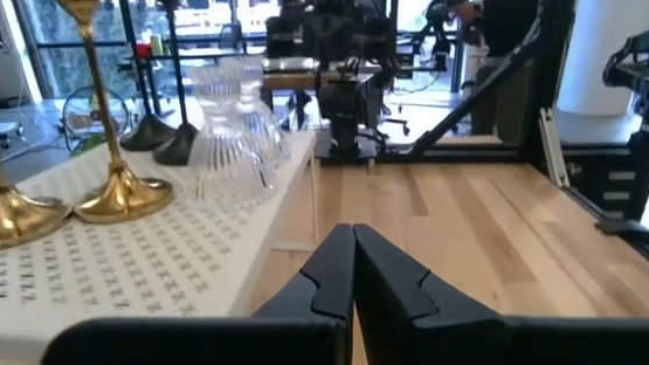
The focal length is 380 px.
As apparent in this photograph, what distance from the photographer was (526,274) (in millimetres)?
443

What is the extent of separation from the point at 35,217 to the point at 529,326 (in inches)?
11.49

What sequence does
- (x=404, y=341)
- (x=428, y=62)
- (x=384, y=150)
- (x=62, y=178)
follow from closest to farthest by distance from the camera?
(x=404, y=341) → (x=62, y=178) → (x=384, y=150) → (x=428, y=62)

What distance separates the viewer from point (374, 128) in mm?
810

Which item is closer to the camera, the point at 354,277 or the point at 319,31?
the point at 354,277

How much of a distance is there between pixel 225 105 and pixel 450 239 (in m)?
0.360

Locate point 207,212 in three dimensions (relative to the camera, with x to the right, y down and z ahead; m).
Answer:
(-0.082, 0.021, 0.265)

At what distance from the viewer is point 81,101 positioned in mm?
3748

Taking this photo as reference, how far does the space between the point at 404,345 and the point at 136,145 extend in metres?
0.394

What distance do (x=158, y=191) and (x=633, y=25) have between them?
4896 millimetres

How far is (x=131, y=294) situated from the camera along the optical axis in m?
0.188

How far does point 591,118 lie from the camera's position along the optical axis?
163.24 inches

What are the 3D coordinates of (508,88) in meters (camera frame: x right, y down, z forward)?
(0.390, -0.200, 0.804)

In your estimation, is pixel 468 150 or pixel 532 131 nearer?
pixel 532 131

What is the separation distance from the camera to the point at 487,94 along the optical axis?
0.724m

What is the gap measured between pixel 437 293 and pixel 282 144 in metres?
0.310

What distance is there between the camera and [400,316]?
6.4 centimetres

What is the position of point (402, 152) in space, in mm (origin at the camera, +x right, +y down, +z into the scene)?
(163, -62, 794)

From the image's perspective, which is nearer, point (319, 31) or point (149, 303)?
point (149, 303)

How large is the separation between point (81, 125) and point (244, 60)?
4132 millimetres

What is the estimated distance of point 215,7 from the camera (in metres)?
4.154

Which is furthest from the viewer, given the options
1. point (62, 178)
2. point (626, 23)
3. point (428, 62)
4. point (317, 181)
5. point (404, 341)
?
point (626, 23)

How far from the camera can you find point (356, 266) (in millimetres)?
84
